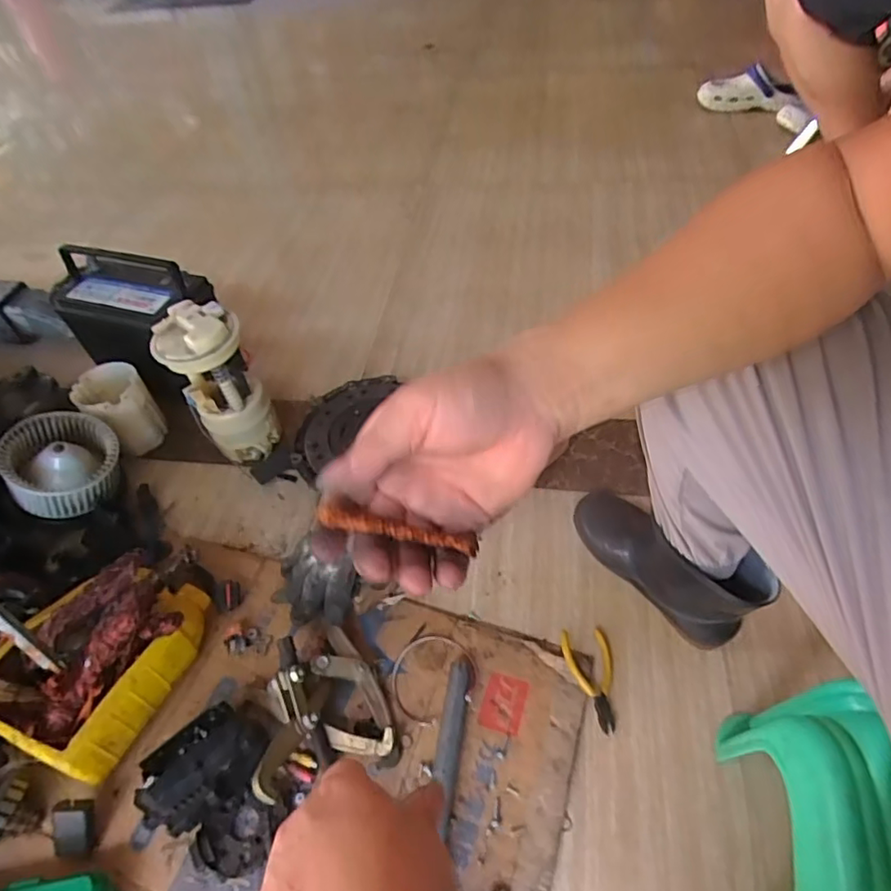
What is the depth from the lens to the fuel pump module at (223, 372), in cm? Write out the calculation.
Opposite edges: (170, 306), (268, 455)
Real size across the line of sight ≈ 27.1 cm
Size in pixels = √((268 - 170)² + (455 - 306)²) = 178 px
Focal length ≈ 580 px
Distance = focal length · real size / size in pixels = 580 · 27.1 / 178 = 88.3 cm
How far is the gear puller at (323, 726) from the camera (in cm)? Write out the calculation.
Opposite edges: (339, 627), (265, 803)
Real size across the line of sight ≈ 20.7 cm
Size in pixels = √((339 - 265)² + (803 - 627)²) = 191 px
Distance = focal length · real size / size in pixels = 580 · 20.7 / 191 = 62.9 cm
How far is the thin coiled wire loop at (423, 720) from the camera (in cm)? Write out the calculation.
Opposite edges: (452, 637), (398, 708)
Real size across the line of sight ≈ 10.6 cm
Size in pixels = √((452 - 398)² + (708 - 637)²) = 89 px
Distance = focal length · real size / size in pixels = 580 · 10.6 / 89 = 69.1 cm
